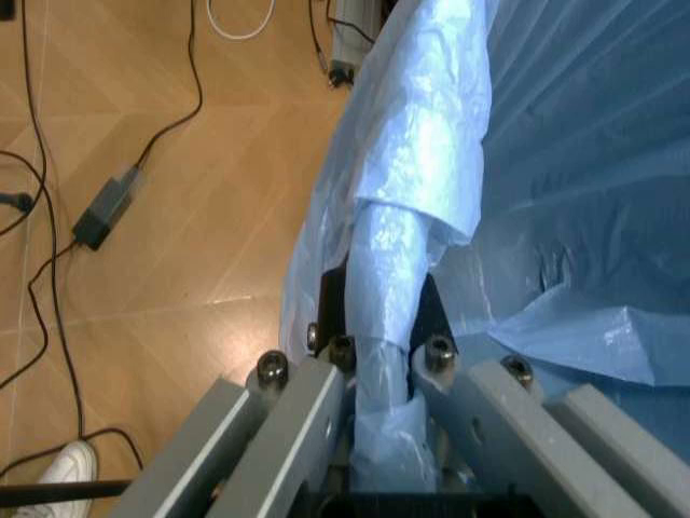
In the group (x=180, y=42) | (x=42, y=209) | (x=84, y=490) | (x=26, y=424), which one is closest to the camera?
(x=84, y=490)

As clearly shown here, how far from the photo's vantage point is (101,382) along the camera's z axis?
2.474 feet

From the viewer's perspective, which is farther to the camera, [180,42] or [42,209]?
[180,42]

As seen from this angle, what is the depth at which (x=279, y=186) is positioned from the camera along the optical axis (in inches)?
35.82

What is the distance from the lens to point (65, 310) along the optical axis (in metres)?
0.774

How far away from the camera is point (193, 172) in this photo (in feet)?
2.908

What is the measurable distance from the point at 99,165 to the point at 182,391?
1.547 ft

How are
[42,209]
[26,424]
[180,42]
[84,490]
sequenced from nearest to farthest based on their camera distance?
1. [84,490]
2. [26,424]
3. [42,209]
4. [180,42]

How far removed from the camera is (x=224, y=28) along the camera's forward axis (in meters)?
0.990

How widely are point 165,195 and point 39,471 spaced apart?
501mm

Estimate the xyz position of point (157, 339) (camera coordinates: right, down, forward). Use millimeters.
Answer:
(-423, 137, 789)

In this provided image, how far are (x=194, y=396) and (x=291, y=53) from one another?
0.735 m

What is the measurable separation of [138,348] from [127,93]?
1.654 feet

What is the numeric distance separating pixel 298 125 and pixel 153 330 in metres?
0.529

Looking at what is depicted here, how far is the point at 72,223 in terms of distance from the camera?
0.817 meters

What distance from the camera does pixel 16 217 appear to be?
2.635 feet

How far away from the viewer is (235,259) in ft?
2.797

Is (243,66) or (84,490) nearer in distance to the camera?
(84,490)

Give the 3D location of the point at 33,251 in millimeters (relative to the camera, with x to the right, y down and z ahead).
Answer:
(-712, -12, 792)

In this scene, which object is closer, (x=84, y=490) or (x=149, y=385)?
(x=84, y=490)

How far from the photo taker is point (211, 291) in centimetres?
82.8

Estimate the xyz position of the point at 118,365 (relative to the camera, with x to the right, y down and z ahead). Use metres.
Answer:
(-0.501, 0.176, 0.766)

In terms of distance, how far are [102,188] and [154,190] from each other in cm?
10.9
